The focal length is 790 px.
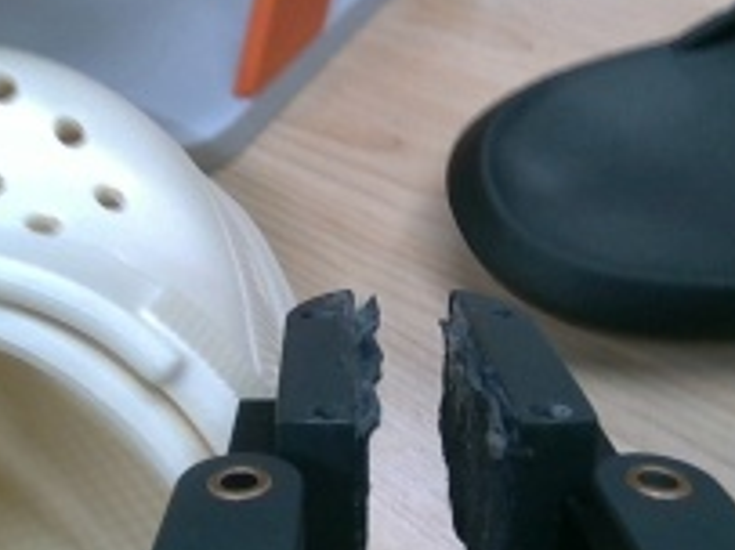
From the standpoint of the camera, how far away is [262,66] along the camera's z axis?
0.765ft

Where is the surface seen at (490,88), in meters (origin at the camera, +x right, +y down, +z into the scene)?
(0.038, -0.058, 0.251)

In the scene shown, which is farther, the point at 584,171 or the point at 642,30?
the point at 642,30

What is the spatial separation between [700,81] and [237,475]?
0.599 feet

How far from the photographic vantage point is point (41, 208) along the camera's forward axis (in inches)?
5.93

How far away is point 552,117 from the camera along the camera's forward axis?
0.21 meters

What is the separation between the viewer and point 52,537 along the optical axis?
0.18 metres

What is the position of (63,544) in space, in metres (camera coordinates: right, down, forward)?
(-0.072, 0.064, 0.181)

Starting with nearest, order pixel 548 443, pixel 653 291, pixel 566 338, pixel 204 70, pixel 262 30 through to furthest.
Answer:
1. pixel 548 443
2. pixel 653 291
3. pixel 566 338
4. pixel 262 30
5. pixel 204 70

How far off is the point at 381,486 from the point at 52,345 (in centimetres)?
10.2

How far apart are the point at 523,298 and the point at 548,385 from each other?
112mm

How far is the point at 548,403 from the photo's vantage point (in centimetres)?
7.8

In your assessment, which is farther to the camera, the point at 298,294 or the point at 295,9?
the point at 295,9

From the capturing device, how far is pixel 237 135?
23.7 cm

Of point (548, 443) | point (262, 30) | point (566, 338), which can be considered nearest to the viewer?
point (548, 443)

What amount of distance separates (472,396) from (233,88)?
6.80 inches

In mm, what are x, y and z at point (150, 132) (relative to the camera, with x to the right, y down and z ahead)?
(-49, -32, 177)

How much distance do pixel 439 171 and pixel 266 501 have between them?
0.17 metres

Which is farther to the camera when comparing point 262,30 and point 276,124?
point 276,124

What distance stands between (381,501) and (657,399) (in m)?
0.07

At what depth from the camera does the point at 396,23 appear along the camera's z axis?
27.2 centimetres

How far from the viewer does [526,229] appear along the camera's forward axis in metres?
0.19

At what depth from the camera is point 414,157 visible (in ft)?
0.78
